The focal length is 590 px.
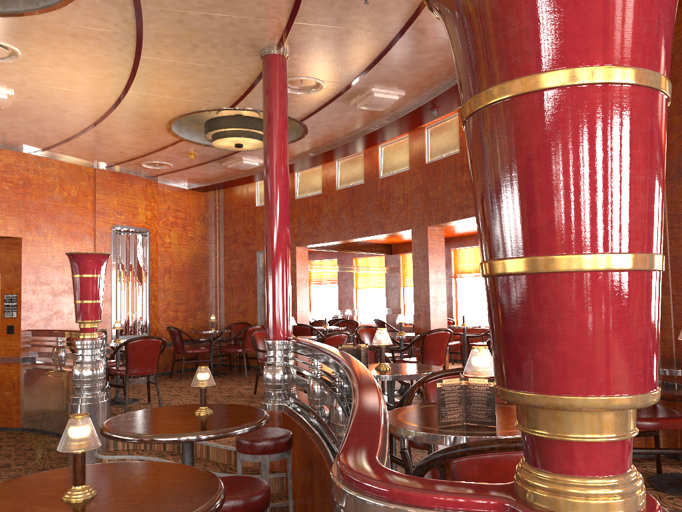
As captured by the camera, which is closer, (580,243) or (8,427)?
(580,243)

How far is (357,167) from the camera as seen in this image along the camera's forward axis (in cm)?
873

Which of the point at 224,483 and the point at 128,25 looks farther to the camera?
the point at 128,25

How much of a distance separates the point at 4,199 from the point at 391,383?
20.1 feet

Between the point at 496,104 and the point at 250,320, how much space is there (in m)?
9.86

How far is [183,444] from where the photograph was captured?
3063 millimetres

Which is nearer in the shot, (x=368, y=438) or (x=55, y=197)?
(x=368, y=438)

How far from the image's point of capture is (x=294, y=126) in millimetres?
7442

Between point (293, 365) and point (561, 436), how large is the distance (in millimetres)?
3719

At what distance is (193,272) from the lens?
34.0 ft

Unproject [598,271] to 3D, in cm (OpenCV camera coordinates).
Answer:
(32, 1, 73)

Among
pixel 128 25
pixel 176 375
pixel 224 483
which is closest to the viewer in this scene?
pixel 224 483

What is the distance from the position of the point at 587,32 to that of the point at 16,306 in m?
8.16

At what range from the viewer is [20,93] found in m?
5.69

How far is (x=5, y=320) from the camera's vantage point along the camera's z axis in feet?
24.8

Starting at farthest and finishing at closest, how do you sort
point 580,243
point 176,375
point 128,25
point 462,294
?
point 462,294 > point 176,375 > point 128,25 > point 580,243

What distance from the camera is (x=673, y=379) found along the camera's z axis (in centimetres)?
410

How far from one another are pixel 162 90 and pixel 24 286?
3.58 meters

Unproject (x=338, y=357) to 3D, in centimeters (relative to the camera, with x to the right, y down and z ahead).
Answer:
(-1, 46, 294)

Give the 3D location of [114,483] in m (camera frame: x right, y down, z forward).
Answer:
(-0.76, 0.73, 1.97)

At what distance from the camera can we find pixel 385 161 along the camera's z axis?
8.22 meters

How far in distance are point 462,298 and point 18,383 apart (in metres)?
7.11

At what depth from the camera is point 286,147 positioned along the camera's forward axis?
477 centimetres
